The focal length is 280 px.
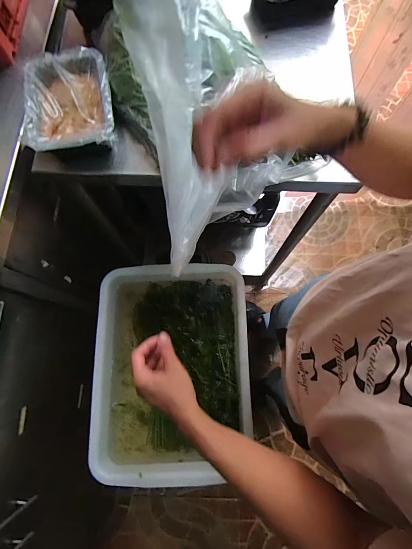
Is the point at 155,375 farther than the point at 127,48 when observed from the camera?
No

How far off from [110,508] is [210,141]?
1.34 meters

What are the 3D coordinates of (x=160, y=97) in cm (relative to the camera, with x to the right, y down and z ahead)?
(-6.2, -24.5, 39.3)

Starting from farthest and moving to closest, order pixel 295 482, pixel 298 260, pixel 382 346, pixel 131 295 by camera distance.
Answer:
pixel 298 260
pixel 131 295
pixel 295 482
pixel 382 346

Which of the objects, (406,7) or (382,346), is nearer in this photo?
(382,346)

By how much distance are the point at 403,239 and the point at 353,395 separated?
4.688 feet

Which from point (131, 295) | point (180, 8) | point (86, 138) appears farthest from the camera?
point (131, 295)

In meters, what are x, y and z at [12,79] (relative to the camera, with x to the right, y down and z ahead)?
(-0.380, -0.383, 0.558)

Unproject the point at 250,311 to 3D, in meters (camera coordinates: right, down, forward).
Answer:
(0.184, 0.153, 1.182)

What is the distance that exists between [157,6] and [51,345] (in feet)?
2.62

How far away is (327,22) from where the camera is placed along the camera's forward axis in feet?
1.99

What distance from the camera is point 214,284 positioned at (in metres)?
0.78

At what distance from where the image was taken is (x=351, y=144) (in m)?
0.27

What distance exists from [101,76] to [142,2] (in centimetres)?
13.7

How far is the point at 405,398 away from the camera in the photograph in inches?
7.01

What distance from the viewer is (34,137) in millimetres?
457

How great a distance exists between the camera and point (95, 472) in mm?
606

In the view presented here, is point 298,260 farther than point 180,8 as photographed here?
Yes

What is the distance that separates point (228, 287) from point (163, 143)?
44.8cm

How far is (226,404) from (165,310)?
27.8cm

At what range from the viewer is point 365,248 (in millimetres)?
1302

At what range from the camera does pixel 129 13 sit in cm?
43.6

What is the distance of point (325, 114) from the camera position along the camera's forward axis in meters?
0.25
